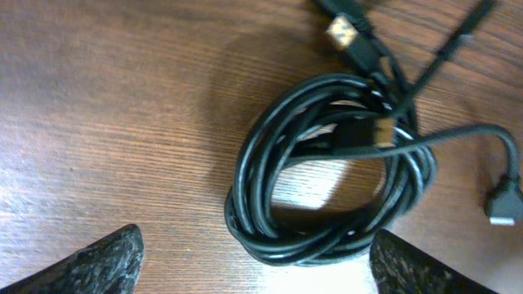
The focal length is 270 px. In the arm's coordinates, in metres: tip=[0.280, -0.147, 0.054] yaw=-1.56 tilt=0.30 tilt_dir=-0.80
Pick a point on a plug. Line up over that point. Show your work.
Plug: at (503, 207)
Spot straight below the gripper: (242, 195)
Gap right in the picture ~ 0.198 m
Gap up in the picture ~ -0.033 m
Picture right, in the arm's axes = (cos(yaw), sin(yaw)) = (cos(-1.56), sin(-1.56)) = (0.011, -1.000)
Picture up, in the arm's axes = (-sin(yaw), cos(yaw)) = (1.000, 0.011)
Move = gap right * picture right + gap up * picture up = 0.198 * (0.011, -1.000) + (-0.033) * (1.000, 0.011) = (-0.031, -0.198) m
Target = tip + move = (0.280, -0.147) + (-0.031, -0.198) = (0.249, -0.345) m
Length of the move = sqrt((-0.031)**2 + (-0.198)**2) = 0.200 m
Lined up before the move (within 0.02 m)? 0.200 >= 0.02, so no
